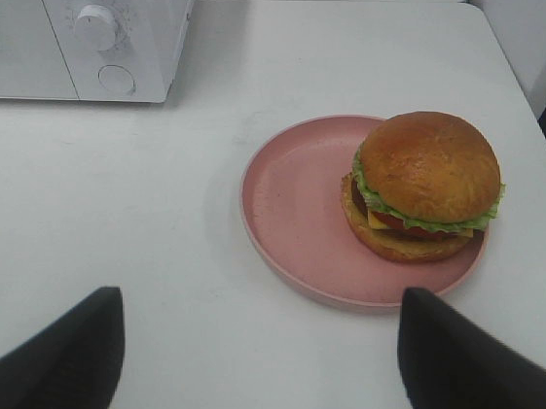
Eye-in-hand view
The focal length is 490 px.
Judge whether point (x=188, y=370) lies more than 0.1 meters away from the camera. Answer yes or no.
Yes
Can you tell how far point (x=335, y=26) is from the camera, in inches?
25.2 inches
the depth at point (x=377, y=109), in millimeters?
540 millimeters
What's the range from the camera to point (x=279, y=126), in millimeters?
520 millimeters
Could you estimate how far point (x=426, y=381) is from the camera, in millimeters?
106 millimeters
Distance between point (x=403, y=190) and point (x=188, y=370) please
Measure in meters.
0.206 meters
